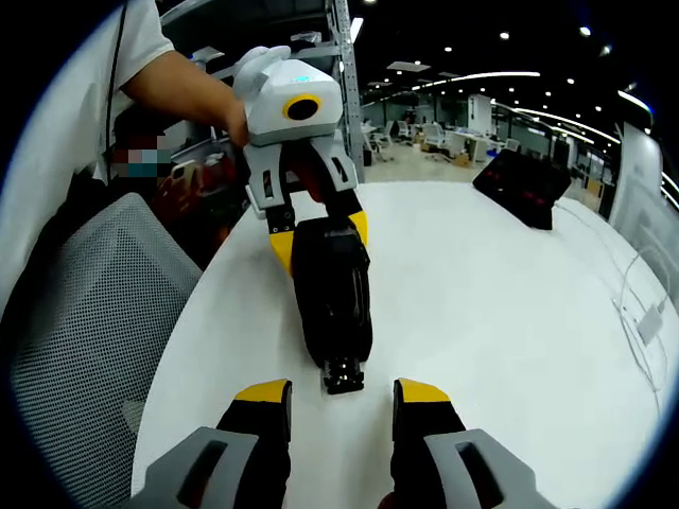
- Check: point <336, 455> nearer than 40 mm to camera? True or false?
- false
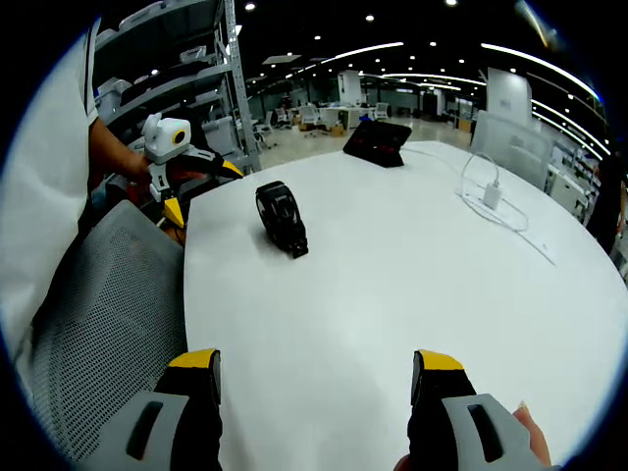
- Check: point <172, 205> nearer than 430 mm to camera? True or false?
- true
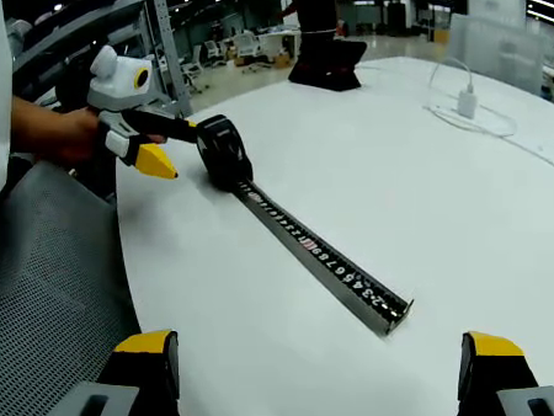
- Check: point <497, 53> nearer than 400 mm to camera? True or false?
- false
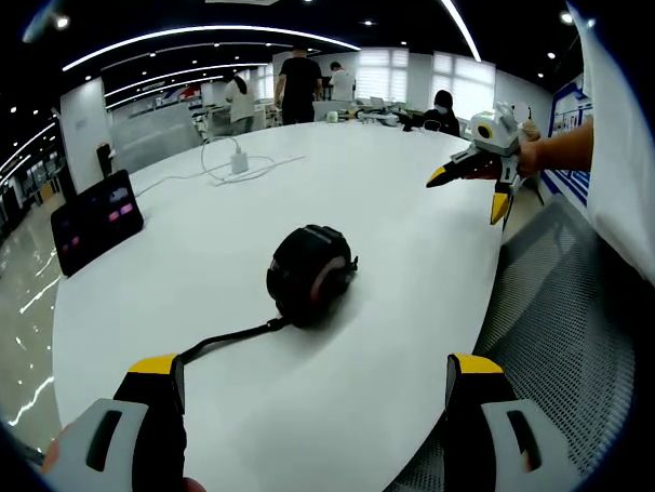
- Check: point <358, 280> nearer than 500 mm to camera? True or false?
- true
